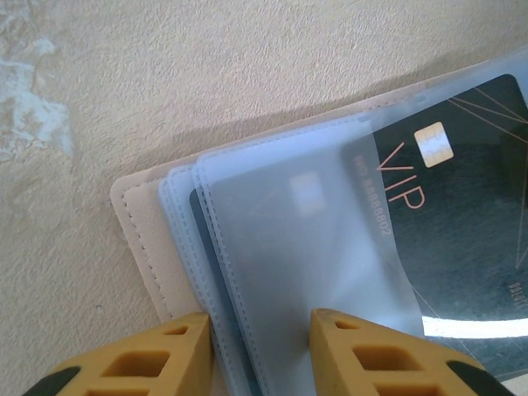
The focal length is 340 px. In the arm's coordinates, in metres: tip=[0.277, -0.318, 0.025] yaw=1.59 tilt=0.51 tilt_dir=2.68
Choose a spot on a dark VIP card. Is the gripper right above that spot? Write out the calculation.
Dark VIP card: pixel (458, 159)
Where the gripper would land: (259, 324)
Gap right in the picture ≈ 0.056 m
Gap up in the picture ≈ 0.046 m
Picture right, in the arm's axes = (cos(yaw), sin(yaw)) = (cos(1.59), sin(1.59)) = (-0.019, 1.000)
Picture up, in the arm's axes = (-sin(yaw), cos(yaw)) = (-1.000, -0.019)
Move = gap right · picture right + gap up · picture up = 0.056 · (-0.019, 1.000) + 0.046 · (-1.000, -0.019) = (-0.047, 0.055) m
New position = tip + move = (0.277, -0.318) + (-0.047, 0.055) = (0.230, -0.263) m
Length of the move = √((-0.047)² + 0.055²) = 0.072 m
Lined up (within 0.02 m)? 0.072 ≥ 0.02, so no
